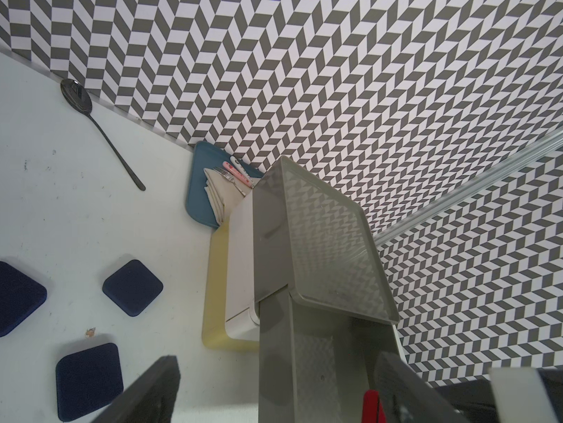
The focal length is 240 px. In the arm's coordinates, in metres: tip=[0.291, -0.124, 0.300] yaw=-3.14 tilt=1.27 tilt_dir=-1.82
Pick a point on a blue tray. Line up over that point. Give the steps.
Blue tray: at (197, 190)
Spot straight below the gripper: (110, 415)
Offset right in the image ~ 0.024 m
Offset up in the image ~ 0.340 m
Image right, in the arm's axes = (cos(yaw), sin(yaw)) = (cos(-3.14), sin(-3.14)) = (-1.000, -0.002)
Image up, in the arm's axes = (-sin(yaw), cos(yaw)) = (0.002, -1.000)
Move = offset right * image right + offset up * image up = 0.024 * (-1.000, -0.002) + 0.340 * (0.002, -1.000) = (-0.023, -0.340) m
Goal = tip + move = (0.291, -0.124) + (-0.023, -0.340) = (0.268, -0.464) m
Distance to move = sqrt((-0.023)**2 + (-0.340)**2) = 0.341 m
Lined up already (within 0.02 m)? 0.341 >= 0.02, so no
